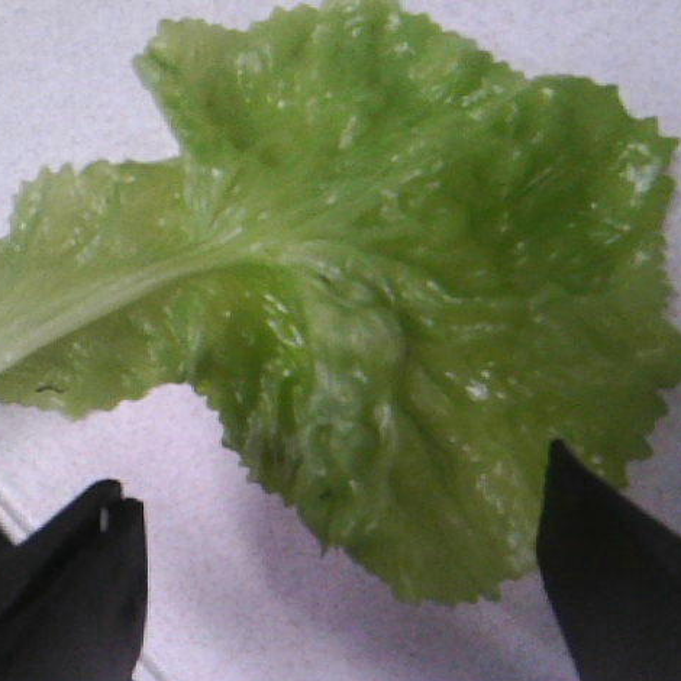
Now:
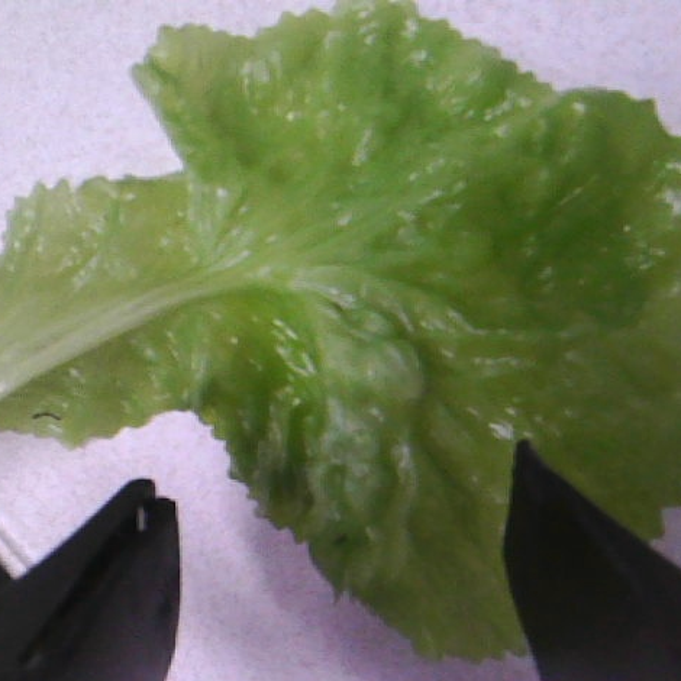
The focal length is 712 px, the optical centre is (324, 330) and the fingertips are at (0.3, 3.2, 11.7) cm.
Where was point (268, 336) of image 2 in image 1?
[260, 310]
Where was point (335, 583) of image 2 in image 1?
[321, 536]
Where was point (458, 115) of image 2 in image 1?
[437, 101]
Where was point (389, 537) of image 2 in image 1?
[371, 489]
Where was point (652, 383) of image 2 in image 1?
[616, 344]
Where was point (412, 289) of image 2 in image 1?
[394, 262]
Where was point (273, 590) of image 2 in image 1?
[263, 552]
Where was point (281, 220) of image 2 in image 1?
[272, 199]
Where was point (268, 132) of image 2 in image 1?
[260, 118]
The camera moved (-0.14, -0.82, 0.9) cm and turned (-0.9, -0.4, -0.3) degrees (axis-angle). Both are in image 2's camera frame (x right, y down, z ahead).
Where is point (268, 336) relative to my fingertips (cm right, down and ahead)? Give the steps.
Same point in image 1: (260, 310)
Lens distortion: small
Corrected for the turn = (260, 310) rotated by (0.9, 0.4, 0.3) degrees = (265, 298)
Disparity in y = 298 - 336 = -38 px
Pixels from centre = 298 - 330 = -32 px
Depth = (focal length * move down - pixels from centre * move ahead) / disparity = (712 * (-0.82) - (-32) * 0.9) / (-38) = (-583.84 - (-28.8)) / (-38) = -555.04 / (-38) = 14.6 cm
Right of the camera = (x - centre x) * depth / focal length = (268 - 324) * 14.6 / 712 = -1.1 cm
Down from the camera = (y - centre y) * depth / focal length = (336 - 330) * 14.6 / 712 = 0.1 cm
Offset = (right, down, depth) - fingertips = (-1.1, 0.1, 14.6) - (0.3, 3.2, 11.7) = (-1.4, -3.1, 2.9) cm
Is that point where the fingertips would close? no
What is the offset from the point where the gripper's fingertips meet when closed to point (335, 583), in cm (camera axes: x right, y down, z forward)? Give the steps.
Same point in image 1: (321, 536)
Lens distortion: small
Corrected for the turn = (321, 536) rotated by (0.9, 0.4, 0.3) degrees = (325, 524)
Disparity in y = 524 - 583 = -59 px
Pixels from centre = 524 - 330 = 194 px
Depth = (focal length * move down - pixels from centre * move ahead) / disparity = (712 * (-0.82) - 194 * 0.9) / (-59) = (-583.84 - 174.6) / (-59) = -758.44 / (-59) = 12.9 cm
Right of the camera = (x - centre x) * depth / focal length = (335 - 324) * 12.9 / 712 = 0.2 cm
Down from the camera = (y - centre y) * depth / focal length = (583 - 330) * 12.9 / 712 = 4.6 cm
Offset = (right, down, depth) - fingertips = (0.2, 4.6, 12.9) - (0.3, 3.2, 11.7) = (-0.1, 1.4, 1.2) cm
Is that point where the fingertips would close? maybe
